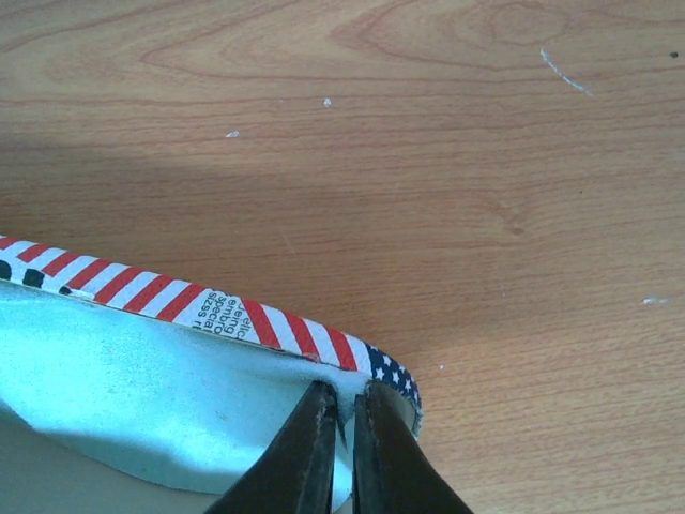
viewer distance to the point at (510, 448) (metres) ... 0.139
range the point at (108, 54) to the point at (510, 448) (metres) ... 0.198
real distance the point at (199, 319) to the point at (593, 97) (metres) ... 0.153
